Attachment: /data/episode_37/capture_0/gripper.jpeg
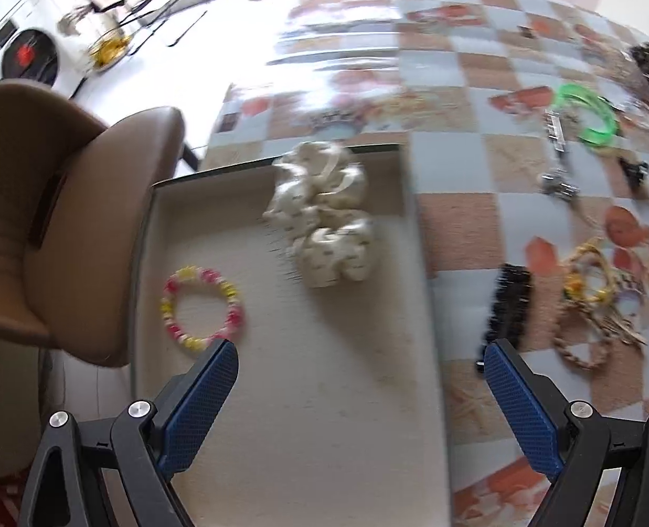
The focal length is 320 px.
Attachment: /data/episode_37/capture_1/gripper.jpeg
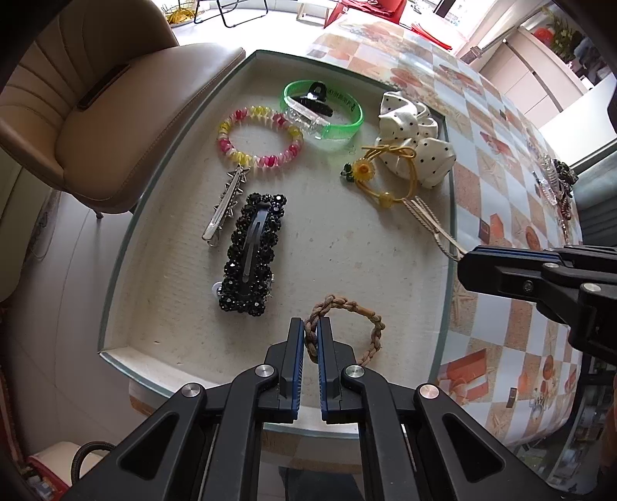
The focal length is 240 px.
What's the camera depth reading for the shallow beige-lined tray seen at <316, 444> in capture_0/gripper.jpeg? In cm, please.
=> The depth is 19.4 centimetres.
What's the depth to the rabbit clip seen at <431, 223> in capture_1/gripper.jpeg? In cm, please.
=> The rabbit clip seen at <431, 223> in capture_1/gripper.jpeg sits about 11.1 centimetres away.
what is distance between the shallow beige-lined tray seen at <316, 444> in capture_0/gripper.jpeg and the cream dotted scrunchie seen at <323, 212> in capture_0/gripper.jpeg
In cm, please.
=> Somewhere around 15.6 centimetres.
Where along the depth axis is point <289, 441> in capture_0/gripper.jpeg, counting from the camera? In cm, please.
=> 19.7 centimetres.
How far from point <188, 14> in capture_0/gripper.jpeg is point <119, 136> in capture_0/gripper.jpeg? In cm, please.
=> I get 169.8 centimetres.
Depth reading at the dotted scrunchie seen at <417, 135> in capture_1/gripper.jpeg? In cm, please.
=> About 16.1 centimetres from the camera.
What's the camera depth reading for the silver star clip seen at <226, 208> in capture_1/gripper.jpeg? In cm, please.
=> It's 14.9 centimetres away.
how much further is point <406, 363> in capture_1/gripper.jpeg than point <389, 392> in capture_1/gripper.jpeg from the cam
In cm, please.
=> Point <406, 363> in capture_1/gripper.jpeg sits 9.4 centimetres further back.
